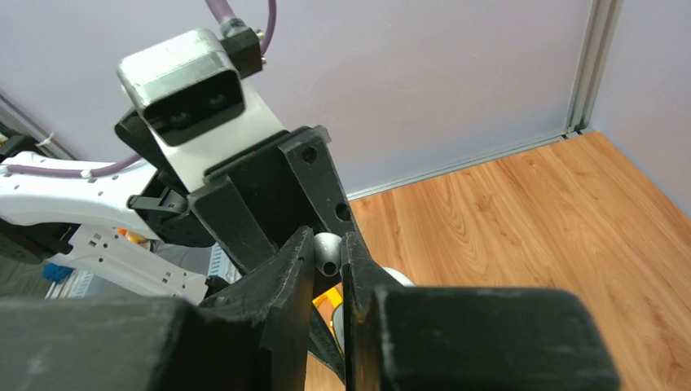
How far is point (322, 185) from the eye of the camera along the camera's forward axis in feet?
0.566

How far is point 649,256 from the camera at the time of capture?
1.740ft

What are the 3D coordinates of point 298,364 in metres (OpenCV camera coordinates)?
(-0.012, 0.048, 0.098)

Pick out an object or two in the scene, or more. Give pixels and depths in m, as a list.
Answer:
- small white earbud [326, 253]: 0.142 m

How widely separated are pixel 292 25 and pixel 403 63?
20.8cm

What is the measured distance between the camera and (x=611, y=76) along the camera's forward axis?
25.12 inches

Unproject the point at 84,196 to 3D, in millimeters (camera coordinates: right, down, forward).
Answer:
(-232, 3, 312)

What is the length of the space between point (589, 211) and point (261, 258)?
0.643 meters

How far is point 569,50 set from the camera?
25.44 inches

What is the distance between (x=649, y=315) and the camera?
0.481 m

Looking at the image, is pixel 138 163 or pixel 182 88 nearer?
pixel 182 88

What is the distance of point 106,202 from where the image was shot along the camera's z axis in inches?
11.96

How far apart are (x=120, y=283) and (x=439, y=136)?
0.640m

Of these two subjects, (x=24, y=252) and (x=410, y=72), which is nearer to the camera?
(x=24, y=252)

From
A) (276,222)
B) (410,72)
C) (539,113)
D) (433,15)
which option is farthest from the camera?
(539,113)

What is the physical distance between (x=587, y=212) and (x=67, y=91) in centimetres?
93.5

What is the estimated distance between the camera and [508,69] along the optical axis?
0.664 meters

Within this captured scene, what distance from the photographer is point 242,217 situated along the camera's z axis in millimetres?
162
